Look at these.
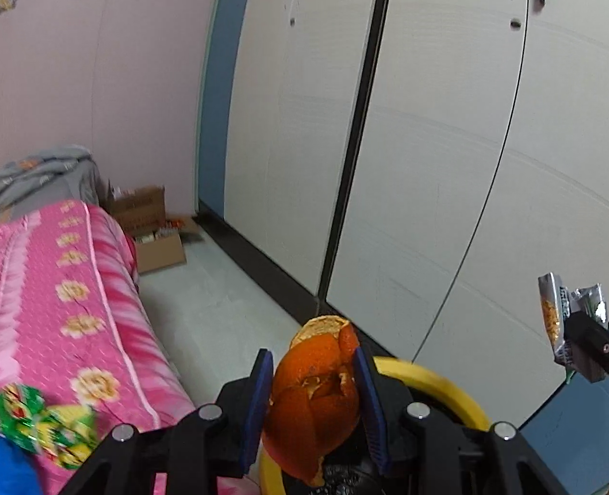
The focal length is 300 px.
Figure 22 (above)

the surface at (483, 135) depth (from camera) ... 49.4 cm
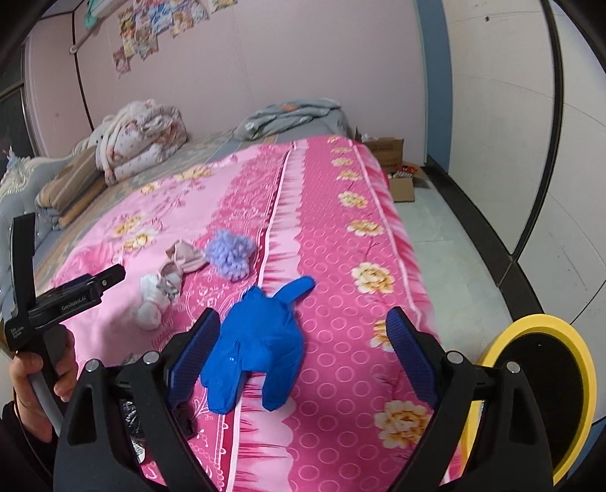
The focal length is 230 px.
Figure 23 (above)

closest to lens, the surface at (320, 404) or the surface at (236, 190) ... the surface at (320, 404)
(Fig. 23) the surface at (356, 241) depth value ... 30.6 cm
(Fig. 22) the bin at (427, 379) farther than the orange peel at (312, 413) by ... 23.0 cm
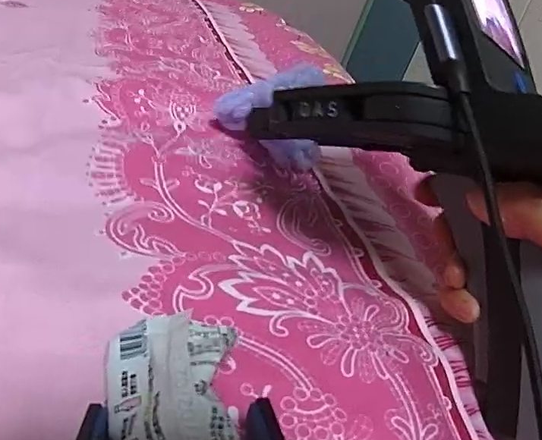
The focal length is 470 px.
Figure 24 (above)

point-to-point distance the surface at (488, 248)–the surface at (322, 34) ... 173.7 cm
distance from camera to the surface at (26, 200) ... 18.5 cm
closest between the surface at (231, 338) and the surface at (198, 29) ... the surface at (231, 338)
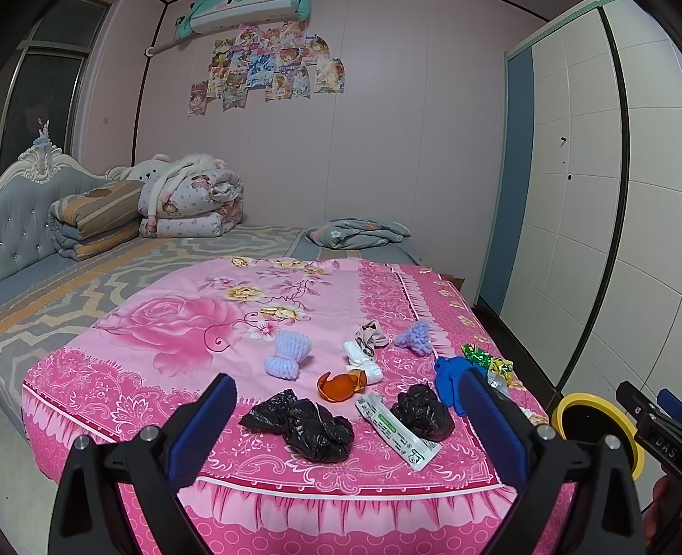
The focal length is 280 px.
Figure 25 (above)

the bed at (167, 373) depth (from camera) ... 34.7 cm
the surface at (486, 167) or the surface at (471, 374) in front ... the surface at (471, 374)
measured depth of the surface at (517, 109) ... 132.9 cm
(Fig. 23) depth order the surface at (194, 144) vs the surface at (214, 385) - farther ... the surface at (194, 144)
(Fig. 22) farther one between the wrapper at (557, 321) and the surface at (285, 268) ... the surface at (285, 268)
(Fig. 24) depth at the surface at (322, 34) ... 174.0 cm
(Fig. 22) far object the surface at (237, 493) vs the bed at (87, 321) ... the bed at (87, 321)
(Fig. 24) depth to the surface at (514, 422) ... 16.1 cm
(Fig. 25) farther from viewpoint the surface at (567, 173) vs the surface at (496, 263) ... the surface at (496, 263)
